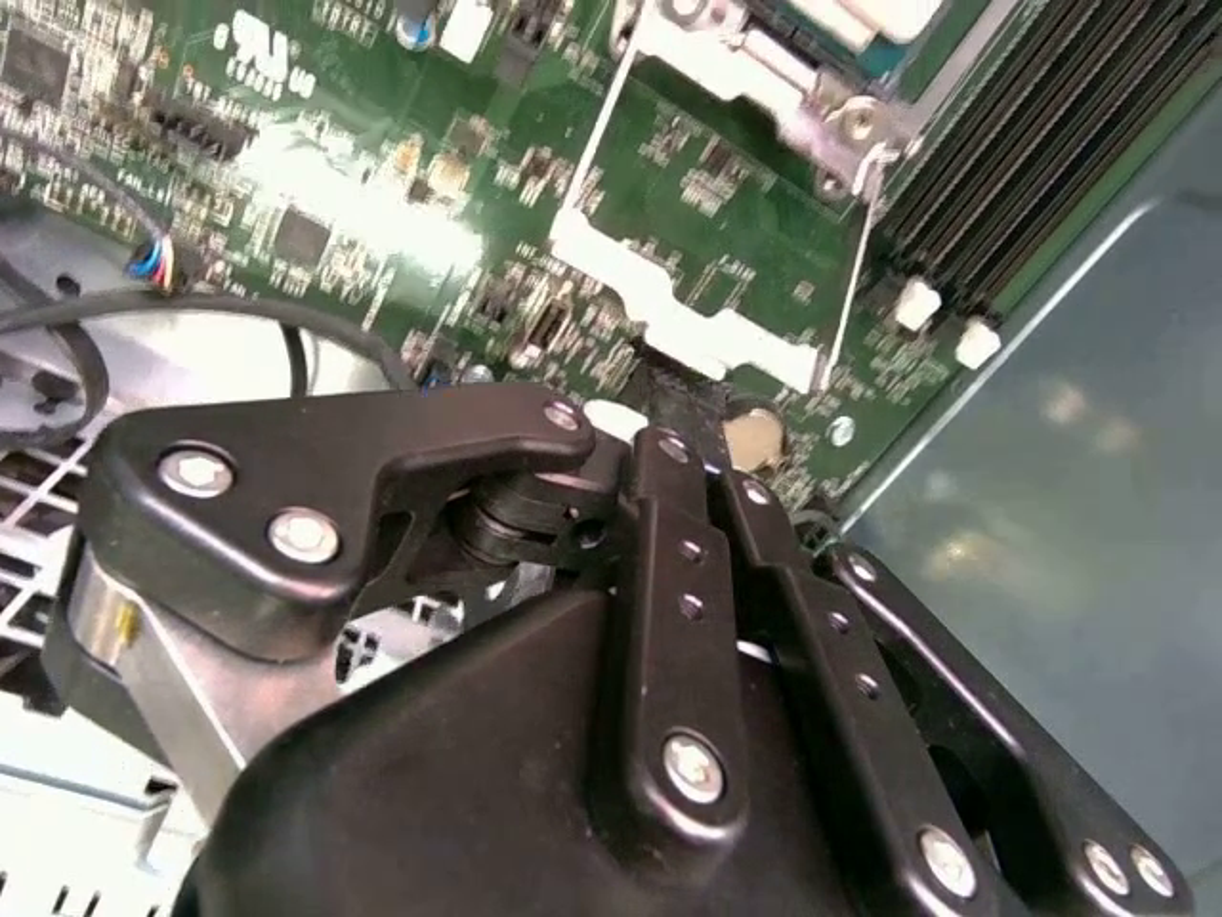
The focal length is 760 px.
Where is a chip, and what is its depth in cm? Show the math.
Position in the image: (302, 237)
Edge pixels: (280, 229), (323, 250)
Span in pixels = sqrt((323 - 280)^2 + (250 - 229)^2) = 48 px
Real span ≈ 1.0 cm
Distance from the camera = focal length * real span / span in pixels = 760 * 1.0 / 48 = 15.8 cm
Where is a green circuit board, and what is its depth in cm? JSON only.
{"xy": [388, 199], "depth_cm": 17.2}
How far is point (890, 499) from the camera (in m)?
0.211
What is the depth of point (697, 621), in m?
0.081
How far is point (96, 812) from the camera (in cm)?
15.5
